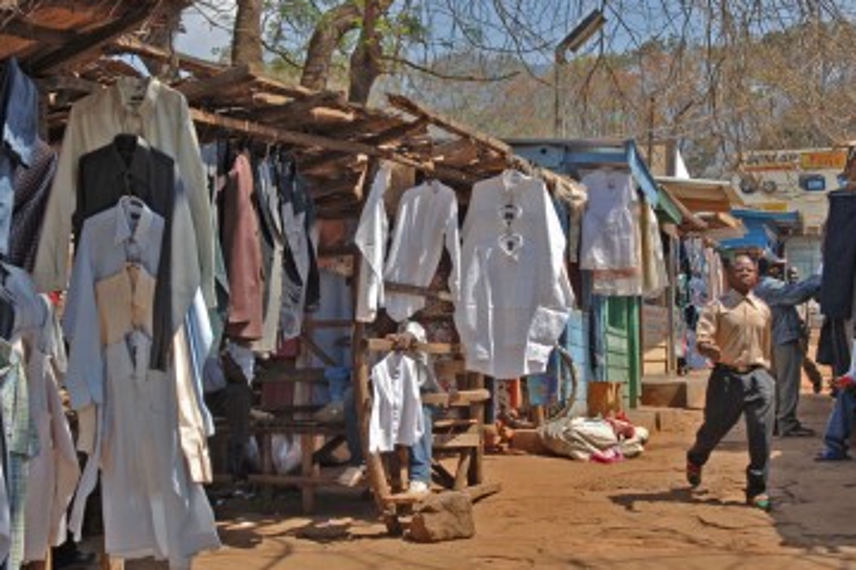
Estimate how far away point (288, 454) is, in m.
8.773
